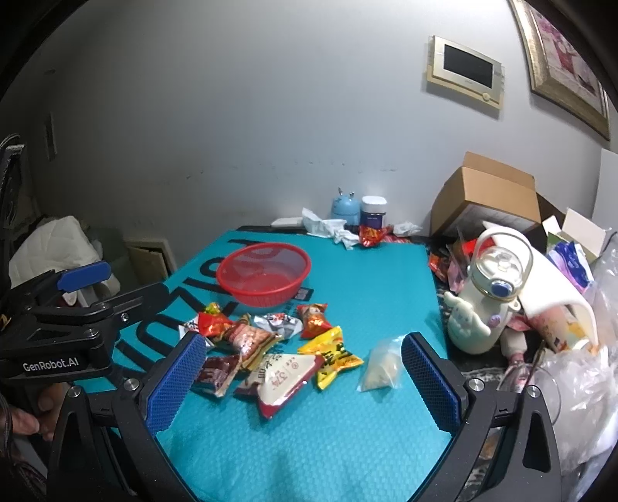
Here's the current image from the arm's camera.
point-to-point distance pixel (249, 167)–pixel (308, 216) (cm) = 26
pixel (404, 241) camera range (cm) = 60
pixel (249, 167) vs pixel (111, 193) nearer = pixel (249, 167)
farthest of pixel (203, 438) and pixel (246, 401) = pixel (246, 401)
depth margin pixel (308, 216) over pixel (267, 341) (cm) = 32
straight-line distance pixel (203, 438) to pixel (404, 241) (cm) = 62
